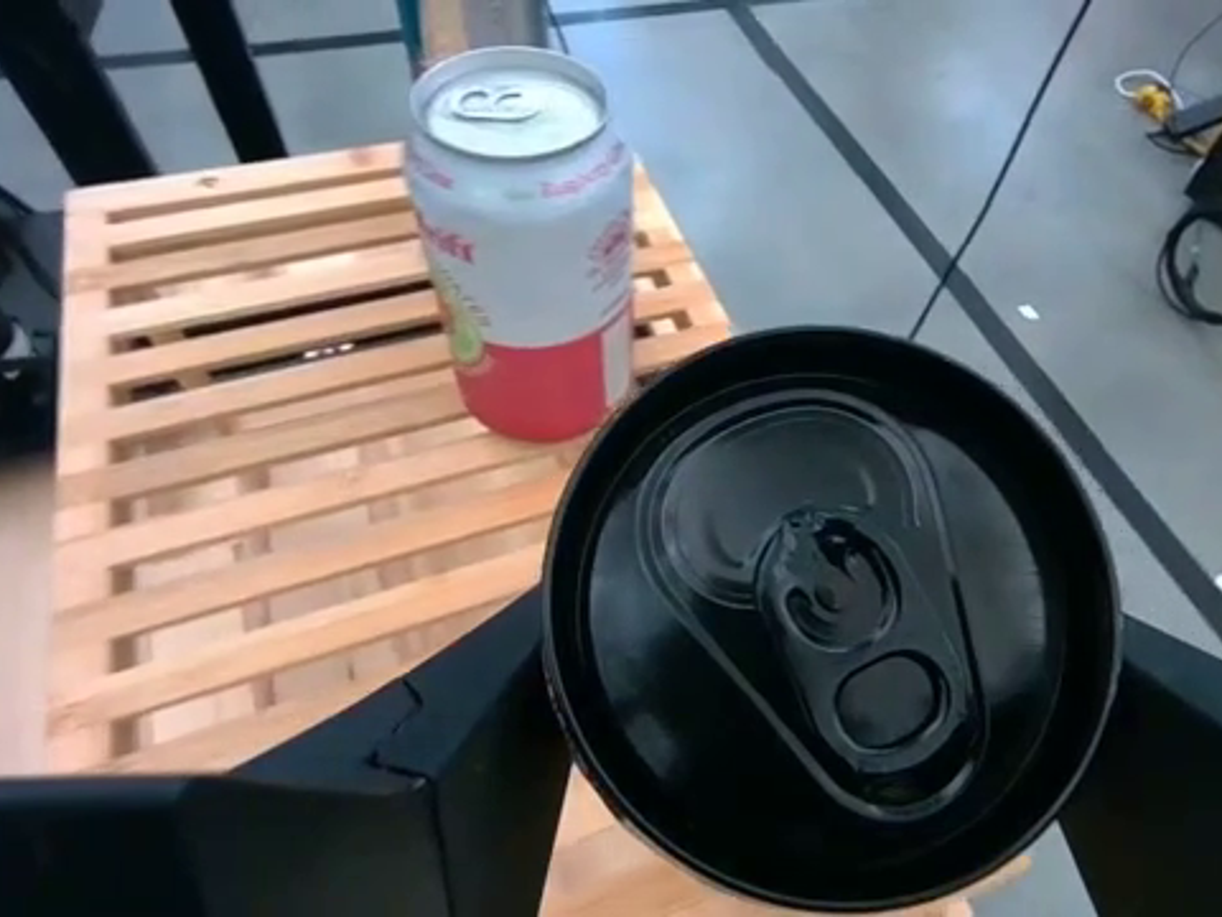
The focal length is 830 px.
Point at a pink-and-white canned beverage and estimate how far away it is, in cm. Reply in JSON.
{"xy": [518, 154], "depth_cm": 21.8}
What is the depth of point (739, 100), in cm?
227.1
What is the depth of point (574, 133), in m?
0.222
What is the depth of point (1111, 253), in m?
2.052
